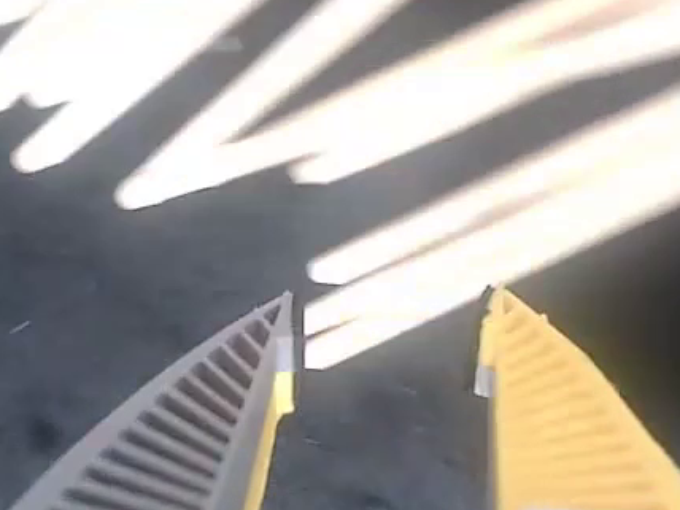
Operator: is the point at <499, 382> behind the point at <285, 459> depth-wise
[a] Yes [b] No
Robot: [b] No
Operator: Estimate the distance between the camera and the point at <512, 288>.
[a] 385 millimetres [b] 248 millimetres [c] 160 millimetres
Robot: [c] 160 millimetres
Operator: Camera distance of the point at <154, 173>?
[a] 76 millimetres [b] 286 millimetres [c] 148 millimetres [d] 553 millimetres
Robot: [c] 148 millimetres
